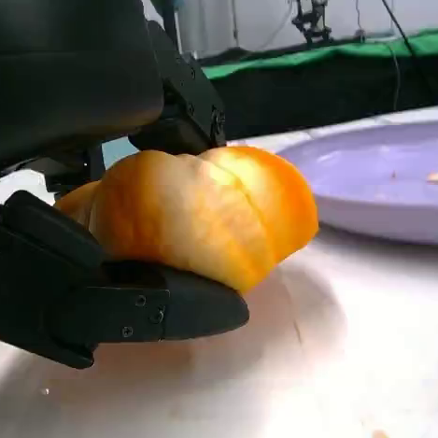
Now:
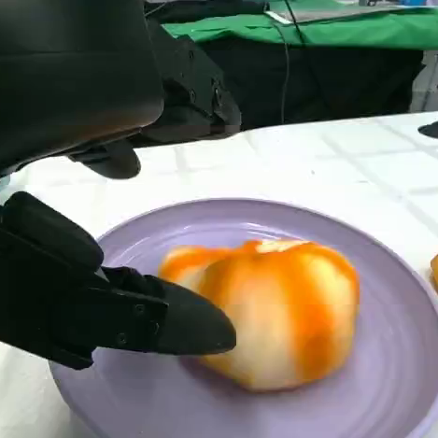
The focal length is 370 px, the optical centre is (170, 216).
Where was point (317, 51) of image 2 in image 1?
[428, 61]
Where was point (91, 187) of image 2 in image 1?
hidden
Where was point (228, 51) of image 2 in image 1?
[335, 68]
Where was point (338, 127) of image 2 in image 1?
out of view
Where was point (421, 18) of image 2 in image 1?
out of view
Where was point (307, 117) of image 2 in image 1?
hidden
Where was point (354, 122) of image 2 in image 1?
out of view
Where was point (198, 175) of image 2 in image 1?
hidden
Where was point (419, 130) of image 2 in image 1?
out of view
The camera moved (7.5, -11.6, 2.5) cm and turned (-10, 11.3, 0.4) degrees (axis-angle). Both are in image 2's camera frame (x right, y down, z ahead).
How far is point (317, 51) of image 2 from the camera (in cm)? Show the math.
In image 1: (428, 61)
Lens distortion: too large to triangulate
Depth ≈ 70.0 cm
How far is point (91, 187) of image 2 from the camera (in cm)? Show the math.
In image 1: hidden, so can't triangulate
Depth ≈ 38.4 cm
